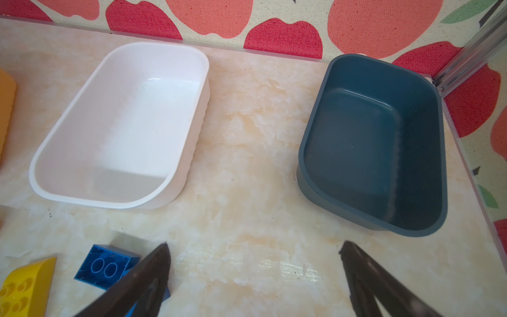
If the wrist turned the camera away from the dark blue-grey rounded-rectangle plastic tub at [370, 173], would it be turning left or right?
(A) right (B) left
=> B
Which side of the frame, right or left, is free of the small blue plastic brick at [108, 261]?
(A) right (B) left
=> A
